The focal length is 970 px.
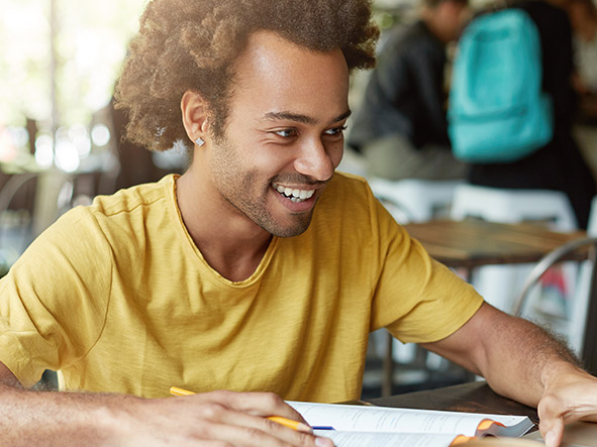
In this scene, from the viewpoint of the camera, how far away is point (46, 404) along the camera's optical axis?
1.06m

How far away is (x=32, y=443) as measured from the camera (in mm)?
1029

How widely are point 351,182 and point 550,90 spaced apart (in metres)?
2.38

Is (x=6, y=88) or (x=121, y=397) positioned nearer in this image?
(x=121, y=397)

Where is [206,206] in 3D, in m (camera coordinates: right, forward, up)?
(-0.13, 1.43, 0.03)

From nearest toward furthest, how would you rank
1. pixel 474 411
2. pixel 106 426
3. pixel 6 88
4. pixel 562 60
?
1. pixel 106 426
2. pixel 474 411
3. pixel 562 60
4. pixel 6 88

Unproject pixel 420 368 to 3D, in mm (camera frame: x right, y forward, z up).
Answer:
(397, 3136, -472)

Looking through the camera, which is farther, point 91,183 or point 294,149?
point 91,183

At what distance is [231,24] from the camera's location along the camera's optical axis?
1.36 meters

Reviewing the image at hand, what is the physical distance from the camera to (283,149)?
52.9 inches

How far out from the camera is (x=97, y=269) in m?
1.31

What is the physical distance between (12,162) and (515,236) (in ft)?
11.3

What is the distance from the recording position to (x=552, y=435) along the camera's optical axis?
1.05 m

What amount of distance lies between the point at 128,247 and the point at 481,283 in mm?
2790

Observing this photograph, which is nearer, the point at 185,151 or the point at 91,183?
the point at 185,151

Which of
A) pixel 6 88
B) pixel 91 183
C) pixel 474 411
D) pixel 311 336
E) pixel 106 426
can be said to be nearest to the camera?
pixel 106 426

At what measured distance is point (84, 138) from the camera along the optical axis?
812 cm

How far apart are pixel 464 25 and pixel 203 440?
3472 mm

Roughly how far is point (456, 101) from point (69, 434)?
314cm

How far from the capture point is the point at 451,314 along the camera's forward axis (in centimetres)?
153

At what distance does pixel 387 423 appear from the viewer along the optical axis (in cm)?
111

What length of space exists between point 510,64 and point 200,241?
2.55m

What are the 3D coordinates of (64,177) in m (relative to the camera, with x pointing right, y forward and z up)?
(-1.54, 6.50, 0.30)
